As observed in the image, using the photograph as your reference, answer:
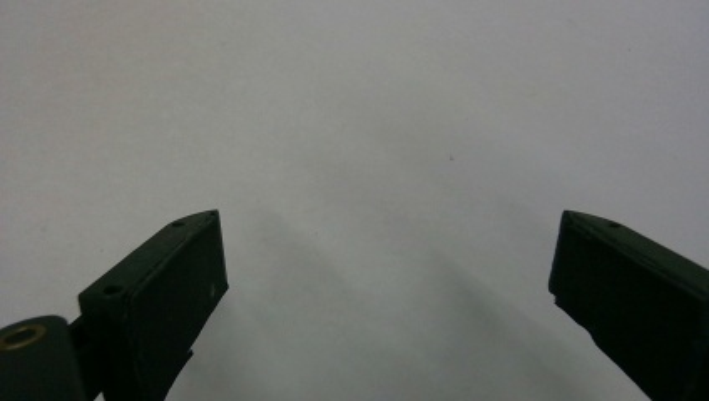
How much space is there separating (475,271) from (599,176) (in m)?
0.077

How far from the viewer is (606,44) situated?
203 mm

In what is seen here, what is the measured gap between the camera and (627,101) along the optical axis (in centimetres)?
18.1

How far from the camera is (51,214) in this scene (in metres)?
0.118

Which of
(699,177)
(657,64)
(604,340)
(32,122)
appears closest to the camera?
(604,340)

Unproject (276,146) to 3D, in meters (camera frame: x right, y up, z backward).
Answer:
(-0.030, 0.021, -0.142)

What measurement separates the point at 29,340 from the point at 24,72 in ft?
0.471

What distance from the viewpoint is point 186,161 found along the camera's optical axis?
0.437 feet

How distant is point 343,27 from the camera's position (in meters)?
0.182

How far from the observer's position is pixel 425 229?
0.132 m

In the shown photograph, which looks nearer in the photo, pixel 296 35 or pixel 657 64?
pixel 296 35

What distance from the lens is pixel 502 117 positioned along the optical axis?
16.4 cm

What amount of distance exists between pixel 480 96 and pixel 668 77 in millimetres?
114

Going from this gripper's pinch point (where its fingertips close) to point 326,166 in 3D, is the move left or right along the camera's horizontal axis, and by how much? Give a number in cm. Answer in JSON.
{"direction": "left", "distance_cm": 1.9}

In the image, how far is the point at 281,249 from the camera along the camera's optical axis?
121mm

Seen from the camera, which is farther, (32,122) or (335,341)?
(32,122)

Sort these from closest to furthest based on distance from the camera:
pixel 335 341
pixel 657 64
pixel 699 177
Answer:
pixel 335 341 → pixel 699 177 → pixel 657 64

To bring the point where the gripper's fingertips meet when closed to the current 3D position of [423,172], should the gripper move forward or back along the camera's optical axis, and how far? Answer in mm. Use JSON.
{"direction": "forward", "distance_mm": 31}

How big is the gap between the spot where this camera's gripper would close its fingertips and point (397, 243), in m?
0.019

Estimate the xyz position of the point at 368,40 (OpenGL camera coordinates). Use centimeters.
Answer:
(0.7, 7.9, -17.9)

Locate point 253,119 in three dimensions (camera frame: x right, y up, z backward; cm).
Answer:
(-4.1, 3.3, -14.6)

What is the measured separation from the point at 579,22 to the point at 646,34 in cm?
4.1

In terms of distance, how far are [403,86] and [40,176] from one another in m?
0.144

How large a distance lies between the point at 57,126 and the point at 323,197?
10.3 centimetres

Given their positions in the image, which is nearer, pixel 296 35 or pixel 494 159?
pixel 494 159

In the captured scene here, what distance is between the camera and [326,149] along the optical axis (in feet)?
0.471

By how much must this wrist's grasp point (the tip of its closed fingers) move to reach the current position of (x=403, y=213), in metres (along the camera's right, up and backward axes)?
(0.009, 0.002, -0.021)
